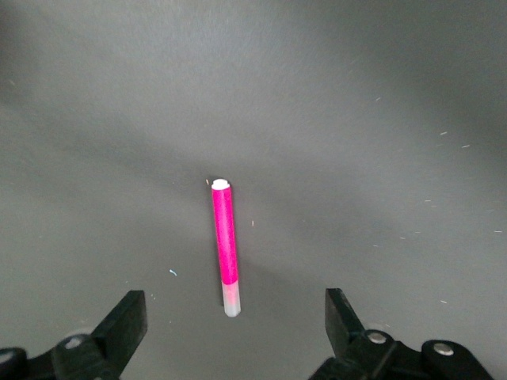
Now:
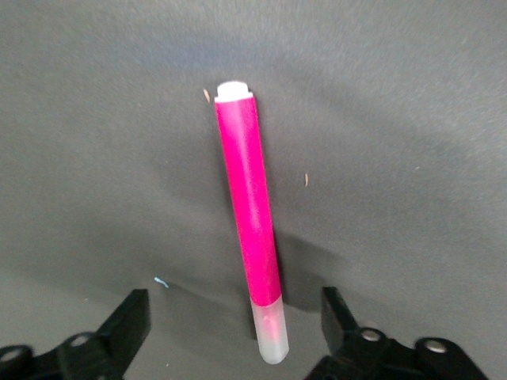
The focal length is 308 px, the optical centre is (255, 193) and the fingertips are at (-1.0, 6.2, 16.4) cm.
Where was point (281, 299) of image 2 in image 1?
[238, 280]
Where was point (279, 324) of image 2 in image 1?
[236, 294]
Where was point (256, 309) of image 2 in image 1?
[224, 287]
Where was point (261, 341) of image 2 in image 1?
[225, 305]
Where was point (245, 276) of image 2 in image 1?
[220, 269]
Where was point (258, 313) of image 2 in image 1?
[225, 289]
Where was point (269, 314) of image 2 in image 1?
[231, 289]
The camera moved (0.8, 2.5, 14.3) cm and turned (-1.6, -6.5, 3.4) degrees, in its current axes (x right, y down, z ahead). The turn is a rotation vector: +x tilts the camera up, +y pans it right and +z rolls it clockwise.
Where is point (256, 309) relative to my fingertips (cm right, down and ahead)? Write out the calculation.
In image 1: (224, 287)
Lens distortion: small
With the camera's turn undone = (224, 287) rotated by (1.6, 6.5, -3.4) degrees = (264, 278)
Parallax in y = 278 − 309 = -31 px
Pixels from centre = 278 − 193 = 85 px
Depth = (focal length × move down − pixels from centre × move ahead) / parallax = (308 × 2.5 − 85 × 14.3) / (-31) = (770 − 1215.5) / (-31) = -445.5 / (-31) = 14.4 cm
Right of the camera = (x − centre x) × depth / focal length = (256 − 255) × 14.4 / 308 = 0.0 cm
Down from the camera = (y − centre y) × depth / focal length = (309 − 193) × 14.4 / 308 = 5.4 cm
Offset = (right, down, depth) − fingertips = (0.0, 5.4, 14.4) − (-1.0, 6.2, 16.4) = (1.0, -0.8, -2.0) cm
Would closing now pinch that exact spot? yes
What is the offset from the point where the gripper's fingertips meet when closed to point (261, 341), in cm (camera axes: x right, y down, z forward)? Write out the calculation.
In image 1: (225, 305)
Lens distortion: small
With the camera's turn undone = (225, 305) rotated by (1.6, 6.5, -3.4) degrees = (266, 296)
Parallax in y = 296 − 341 = -45 px
Pixels from centre = 296 − 193 = 103 px
Depth = (focal length × move down − pixels from centre × move ahead) / parallax = (308 × 2.5 − 103 × 14.3) / (-45) = (770 − 1472.9) / (-45) = -702.9 / (-45) = 15.6 cm
Right of the camera = (x − centre x) × depth / focal length = (261 − 255) × 15.6 / 308 = 0.3 cm
Down from the camera = (y − centre y) × depth / focal length = (341 − 193) × 15.6 / 308 = 7.5 cm
Offset = (right, down, depth) − fingertips = (0.3, 7.5, 15.6) − (-1.0, 6.2, 16.4) = (1.3, 1.3, -0.8) cm
Would closing now pinch that exact spot? maybe
